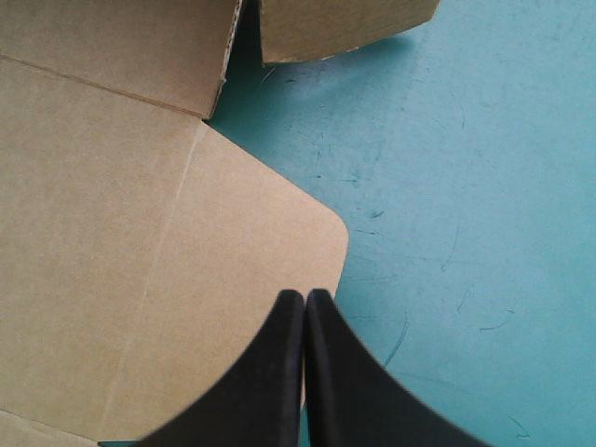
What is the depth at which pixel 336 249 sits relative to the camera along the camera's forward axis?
0.828 ft

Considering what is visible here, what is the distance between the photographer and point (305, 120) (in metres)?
0.261

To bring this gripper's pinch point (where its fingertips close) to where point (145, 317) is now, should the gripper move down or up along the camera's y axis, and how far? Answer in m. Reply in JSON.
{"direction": "down", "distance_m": 0.029}

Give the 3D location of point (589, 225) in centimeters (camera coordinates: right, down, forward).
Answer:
(16.2, 1.3, 25.7)

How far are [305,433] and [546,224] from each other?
17.3 centimetres

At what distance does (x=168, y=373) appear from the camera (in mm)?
242

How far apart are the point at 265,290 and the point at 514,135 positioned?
0.538ft

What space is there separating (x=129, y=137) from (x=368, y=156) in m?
0.133

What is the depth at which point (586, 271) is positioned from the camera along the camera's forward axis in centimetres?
25.5

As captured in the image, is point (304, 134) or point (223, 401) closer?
point (223, 401)

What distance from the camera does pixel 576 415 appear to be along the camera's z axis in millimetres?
248

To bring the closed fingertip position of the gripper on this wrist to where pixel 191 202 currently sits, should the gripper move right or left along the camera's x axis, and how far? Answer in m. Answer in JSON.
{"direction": "left", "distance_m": 0.059}

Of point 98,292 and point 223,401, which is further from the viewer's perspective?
point 98,292

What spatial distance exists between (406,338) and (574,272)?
0.099m

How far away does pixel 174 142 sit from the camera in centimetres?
25.5

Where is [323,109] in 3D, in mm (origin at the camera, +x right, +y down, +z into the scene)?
(15, -53, 262)

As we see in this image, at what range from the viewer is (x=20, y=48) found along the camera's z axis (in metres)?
0.259

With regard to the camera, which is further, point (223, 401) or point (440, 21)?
point (440, 21)

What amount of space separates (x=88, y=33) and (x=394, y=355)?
0.804 feet

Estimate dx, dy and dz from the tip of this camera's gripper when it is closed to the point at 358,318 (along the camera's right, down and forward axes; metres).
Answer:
(0.033, 0.031, 0.130)

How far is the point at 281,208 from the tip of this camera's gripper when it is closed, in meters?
0.135

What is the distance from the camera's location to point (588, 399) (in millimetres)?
248

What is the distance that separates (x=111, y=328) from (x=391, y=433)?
0.216 meters

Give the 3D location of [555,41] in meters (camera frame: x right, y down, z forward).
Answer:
(0.149, -0.093, 0.268)

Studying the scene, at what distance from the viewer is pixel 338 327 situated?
3.81 inches
